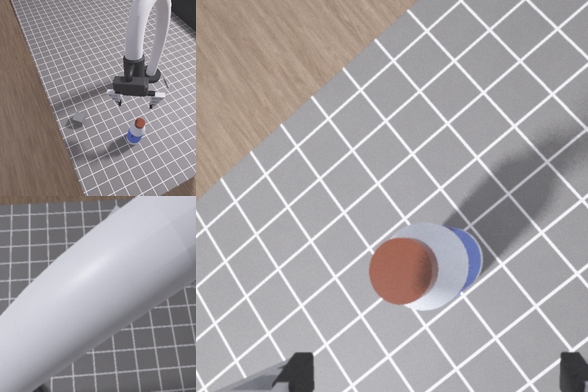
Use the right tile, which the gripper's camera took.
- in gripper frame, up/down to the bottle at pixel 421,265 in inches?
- up 0.9 in
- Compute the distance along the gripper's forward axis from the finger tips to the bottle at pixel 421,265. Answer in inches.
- 1.8 in
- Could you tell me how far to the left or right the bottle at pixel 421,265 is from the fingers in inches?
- left 0.3 in
